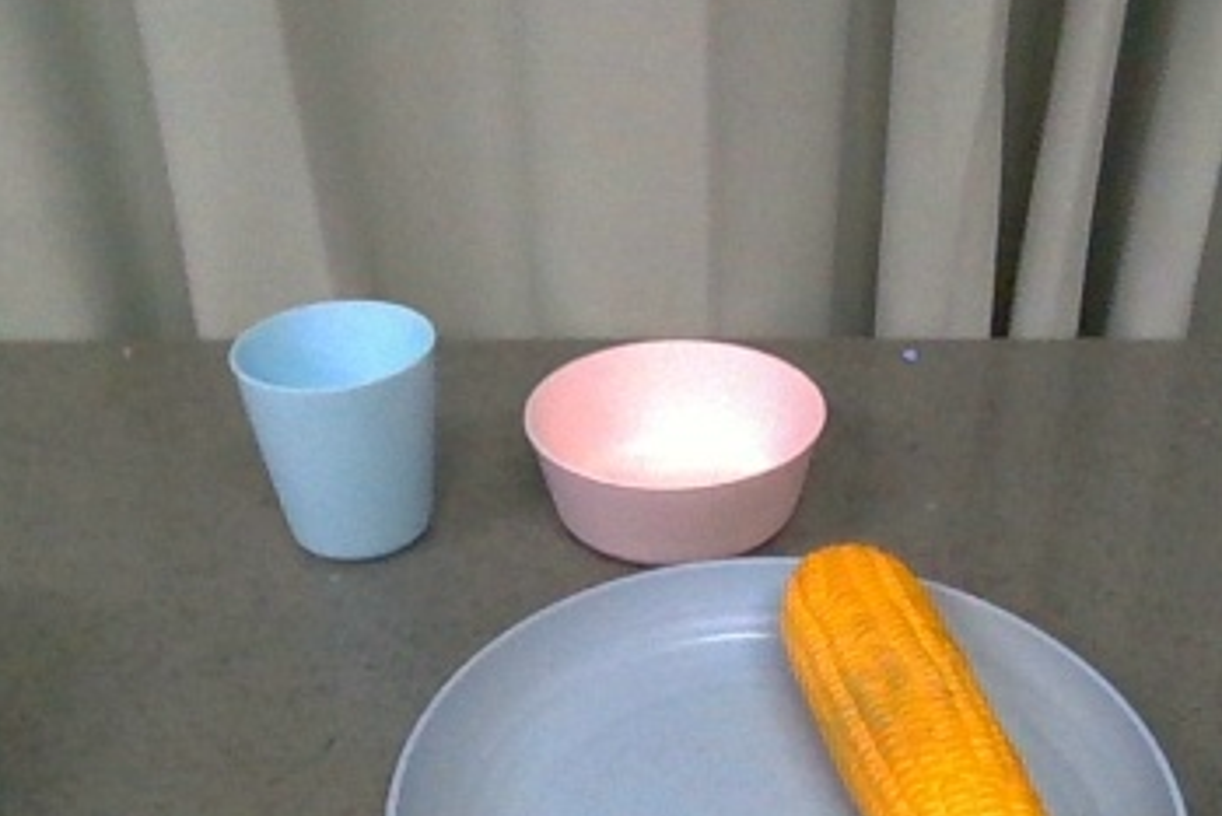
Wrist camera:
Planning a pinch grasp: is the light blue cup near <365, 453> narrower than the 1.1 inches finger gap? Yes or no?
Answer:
No
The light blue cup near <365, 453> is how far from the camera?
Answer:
20.5 inches
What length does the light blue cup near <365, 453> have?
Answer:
4.0 inches
